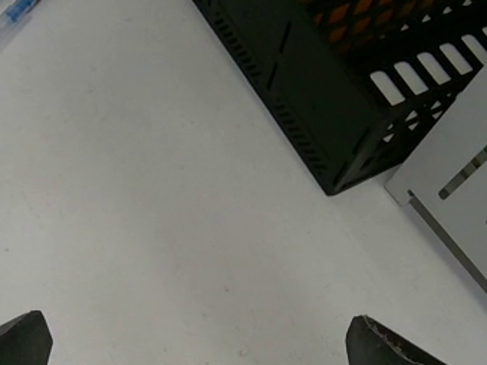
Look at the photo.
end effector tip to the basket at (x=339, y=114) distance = 21.8 centimetres
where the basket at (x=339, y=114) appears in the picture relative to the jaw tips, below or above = above
